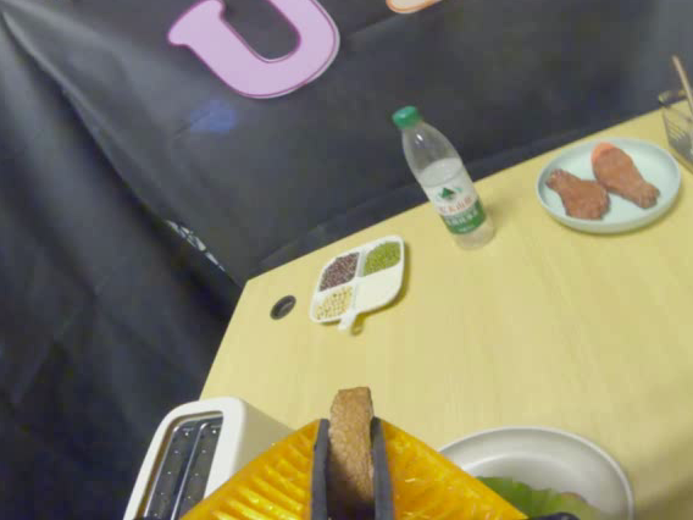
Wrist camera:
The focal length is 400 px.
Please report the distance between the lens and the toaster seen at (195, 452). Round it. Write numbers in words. twenty-seven centimetres
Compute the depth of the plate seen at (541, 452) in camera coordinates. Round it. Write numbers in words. twenty-six centimetres
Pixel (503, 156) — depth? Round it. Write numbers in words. seventy-four centimetres
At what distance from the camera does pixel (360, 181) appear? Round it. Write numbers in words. eighty-three centimetres
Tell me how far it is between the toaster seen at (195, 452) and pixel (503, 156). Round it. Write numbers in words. seventy-six centimetres
